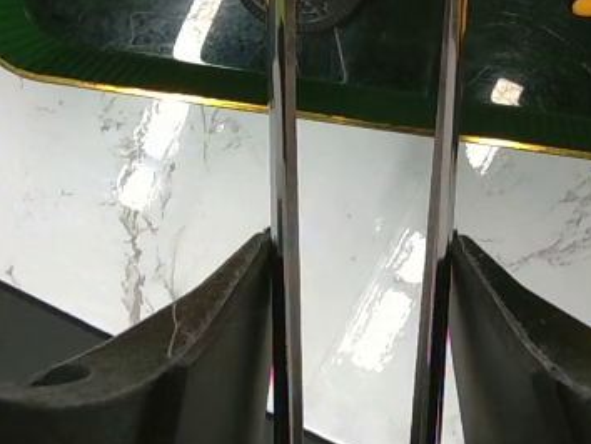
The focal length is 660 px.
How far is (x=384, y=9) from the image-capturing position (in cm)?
21.3

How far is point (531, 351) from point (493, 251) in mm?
164

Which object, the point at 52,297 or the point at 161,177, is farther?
the point at 52,297

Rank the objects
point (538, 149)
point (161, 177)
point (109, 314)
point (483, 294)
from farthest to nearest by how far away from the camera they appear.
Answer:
point (109, 314) → point (161, 177) → point (538, 149) → point (483, 294)

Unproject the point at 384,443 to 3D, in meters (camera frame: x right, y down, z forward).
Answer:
(0.037, 0.089, 0.271)

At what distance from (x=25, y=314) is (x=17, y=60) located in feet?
0.35

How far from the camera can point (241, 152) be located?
242mm

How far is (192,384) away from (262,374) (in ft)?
0.16

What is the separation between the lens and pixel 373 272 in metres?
0.25

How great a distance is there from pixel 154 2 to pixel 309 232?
0.10m

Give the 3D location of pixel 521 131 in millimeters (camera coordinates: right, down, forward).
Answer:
(74, -30, 205)

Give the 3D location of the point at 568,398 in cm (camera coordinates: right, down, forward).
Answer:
(2.5, 1.6, 5.9)

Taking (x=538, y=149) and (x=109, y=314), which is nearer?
(x=538, y=149)

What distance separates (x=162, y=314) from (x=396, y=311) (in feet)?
0.53

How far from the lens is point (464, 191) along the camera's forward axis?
0.763 feet

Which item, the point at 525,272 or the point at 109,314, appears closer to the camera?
the point at 525,272

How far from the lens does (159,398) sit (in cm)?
6.8

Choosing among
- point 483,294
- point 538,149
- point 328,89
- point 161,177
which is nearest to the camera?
point 483,294

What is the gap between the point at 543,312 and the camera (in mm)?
94

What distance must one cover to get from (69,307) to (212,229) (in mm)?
69

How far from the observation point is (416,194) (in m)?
0.24

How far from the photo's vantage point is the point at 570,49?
20.7 cm

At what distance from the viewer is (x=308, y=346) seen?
0.862 feet
